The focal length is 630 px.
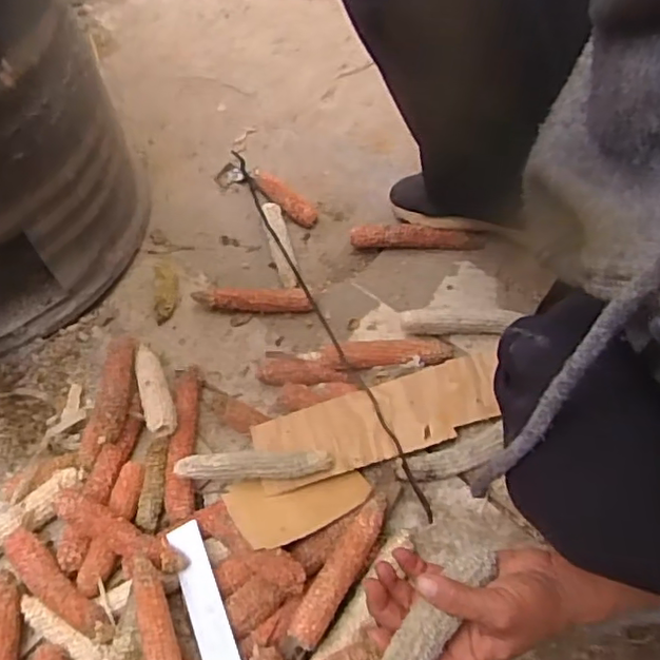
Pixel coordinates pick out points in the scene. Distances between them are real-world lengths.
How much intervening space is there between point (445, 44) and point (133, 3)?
2.469 ft

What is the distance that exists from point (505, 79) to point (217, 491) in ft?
1.539

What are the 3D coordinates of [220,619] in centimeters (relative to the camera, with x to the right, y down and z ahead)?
(-9.4, 24.9, 54.3)

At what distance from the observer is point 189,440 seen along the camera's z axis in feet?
2.112

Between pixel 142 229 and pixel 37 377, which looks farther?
pixel 142 229

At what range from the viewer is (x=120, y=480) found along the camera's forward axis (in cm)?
62.1

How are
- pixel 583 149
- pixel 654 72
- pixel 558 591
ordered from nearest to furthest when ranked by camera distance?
pixel 654 72, pixel 583 149, pixel 558 591

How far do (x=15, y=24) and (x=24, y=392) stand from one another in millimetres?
374

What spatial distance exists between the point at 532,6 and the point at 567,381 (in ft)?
1.151

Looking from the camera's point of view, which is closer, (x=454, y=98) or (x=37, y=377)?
(x=454, y=98)

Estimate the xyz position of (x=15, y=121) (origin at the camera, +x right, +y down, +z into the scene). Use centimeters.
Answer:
(-28.9, -19.1, 58.0)

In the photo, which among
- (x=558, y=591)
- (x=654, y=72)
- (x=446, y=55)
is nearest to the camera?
(x=654, y=72)

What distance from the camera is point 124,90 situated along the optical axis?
0.977 meters

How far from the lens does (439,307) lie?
70.8 centimetres

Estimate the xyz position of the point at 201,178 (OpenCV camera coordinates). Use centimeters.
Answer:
(-17.7, -20.9, 87.4)

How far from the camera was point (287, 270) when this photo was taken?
761 millimetres

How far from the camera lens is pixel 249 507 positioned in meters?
0.586

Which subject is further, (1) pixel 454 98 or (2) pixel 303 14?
(2) pixel 303 14

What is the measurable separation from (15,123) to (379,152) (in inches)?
17.82

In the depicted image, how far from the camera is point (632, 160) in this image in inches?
11.32

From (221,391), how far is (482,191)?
1.191 feet

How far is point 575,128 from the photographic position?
1.239 ft

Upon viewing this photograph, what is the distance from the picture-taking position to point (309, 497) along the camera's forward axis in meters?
0.597
